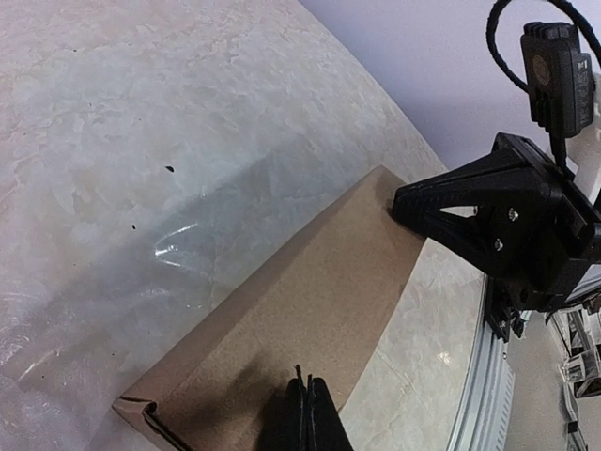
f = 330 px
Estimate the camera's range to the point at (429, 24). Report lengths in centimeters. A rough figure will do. Somewhere near 51 cm.
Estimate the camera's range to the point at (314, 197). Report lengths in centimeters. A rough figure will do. Somewhere near 29 cm.
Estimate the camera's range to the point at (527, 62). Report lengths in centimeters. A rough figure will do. Somewhere near 12 cm.
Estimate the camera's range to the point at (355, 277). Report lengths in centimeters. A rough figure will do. Somewhere near 14 cm.
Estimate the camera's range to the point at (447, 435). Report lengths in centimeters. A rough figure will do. Somewhere near 26 cm.
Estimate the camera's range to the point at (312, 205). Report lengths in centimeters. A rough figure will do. Somewhere near 29 cm.
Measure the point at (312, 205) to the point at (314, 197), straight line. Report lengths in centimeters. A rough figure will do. Roughly 1 cm.
